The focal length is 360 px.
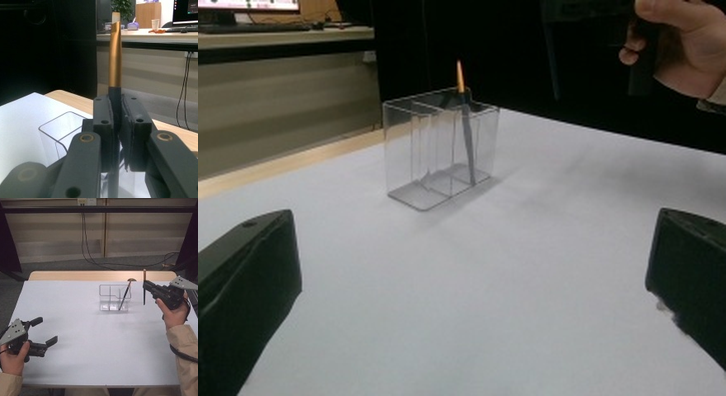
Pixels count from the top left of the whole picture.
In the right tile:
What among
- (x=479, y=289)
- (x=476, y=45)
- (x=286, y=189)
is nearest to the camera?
(x=479, y=289)

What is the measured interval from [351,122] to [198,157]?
76.7cm

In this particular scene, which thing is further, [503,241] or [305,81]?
[305,81]

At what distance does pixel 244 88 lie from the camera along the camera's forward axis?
1361 mm

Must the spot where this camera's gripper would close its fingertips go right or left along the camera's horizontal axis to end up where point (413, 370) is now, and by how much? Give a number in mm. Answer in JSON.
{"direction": "left", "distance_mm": 30}

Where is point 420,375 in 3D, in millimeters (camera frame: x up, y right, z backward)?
(-100, -24, -199)

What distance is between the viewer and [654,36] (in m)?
0.38

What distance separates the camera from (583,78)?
108.9cm

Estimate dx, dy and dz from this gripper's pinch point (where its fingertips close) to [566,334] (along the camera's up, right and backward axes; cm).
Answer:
(-8.1, 6.5, -12.2)

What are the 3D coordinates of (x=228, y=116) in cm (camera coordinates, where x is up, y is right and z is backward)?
(32.3, -92.2, -133.8)

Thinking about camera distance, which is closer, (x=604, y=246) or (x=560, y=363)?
(x=560, y=363)

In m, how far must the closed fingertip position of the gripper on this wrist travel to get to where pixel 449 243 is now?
0.20

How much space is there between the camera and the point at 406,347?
0.702 feet

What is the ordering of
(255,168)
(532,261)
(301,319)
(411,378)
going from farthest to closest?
1. (255,168)
2. (532,261)
3. (301,319)
4. (411,378)

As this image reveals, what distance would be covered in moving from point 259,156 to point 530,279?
5.087 feet

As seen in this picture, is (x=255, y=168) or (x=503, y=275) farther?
(x=255, y=168)

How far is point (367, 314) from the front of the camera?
0.770 ft

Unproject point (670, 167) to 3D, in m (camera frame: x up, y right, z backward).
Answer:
(0.042, 0.283, -0.505)

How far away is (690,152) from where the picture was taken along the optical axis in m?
0.56

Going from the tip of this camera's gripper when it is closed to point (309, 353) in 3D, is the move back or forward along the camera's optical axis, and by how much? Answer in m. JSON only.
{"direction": "forward", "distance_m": 0.091}

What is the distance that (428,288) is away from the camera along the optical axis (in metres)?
0.26

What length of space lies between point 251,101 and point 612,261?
60.54 inches

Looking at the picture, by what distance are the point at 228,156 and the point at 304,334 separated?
1.46m

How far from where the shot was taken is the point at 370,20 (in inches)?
77.67

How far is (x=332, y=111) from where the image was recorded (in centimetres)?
175.0

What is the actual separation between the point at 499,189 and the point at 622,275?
0.17 m

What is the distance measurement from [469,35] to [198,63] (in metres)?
0.89
